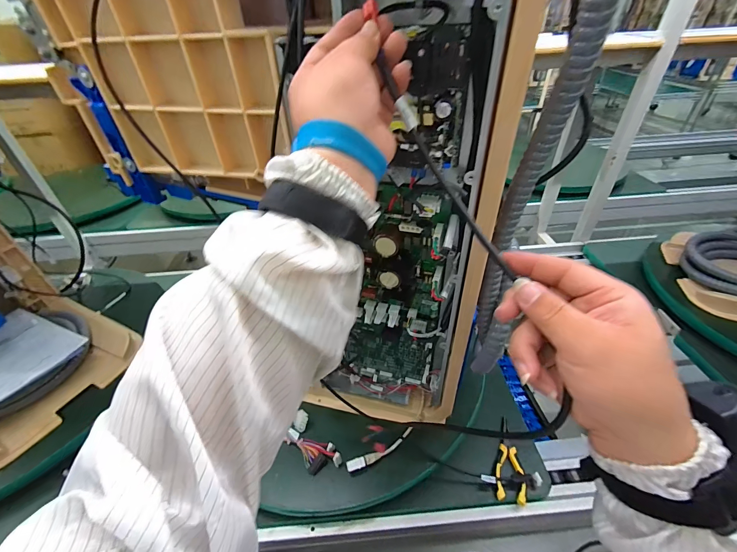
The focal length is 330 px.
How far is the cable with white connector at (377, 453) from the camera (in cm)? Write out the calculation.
Opposite edges: (347, 470), (412, 428)
Real span across the line of sight: about 14.2 cm
Apparent span = sqrt((412 - 347)^2 + (470 - 428)^2) = 77 px
Distance from the camera = focal length * real span / apparent span = 330 * 14.2 / 77 = 60.9 cm
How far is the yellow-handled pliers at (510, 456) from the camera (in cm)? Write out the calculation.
Opposite edges: (502, 417), (523, 505)
Real span across the line of sight: about 17.4 cm
Apparent span = sqrt((523 - 502)^2 + (505 - 417)^2) = 90 px
Distance from the camera = focal length * real span / apparent span = 330 * 17.4 / 90 = 63.8 cm
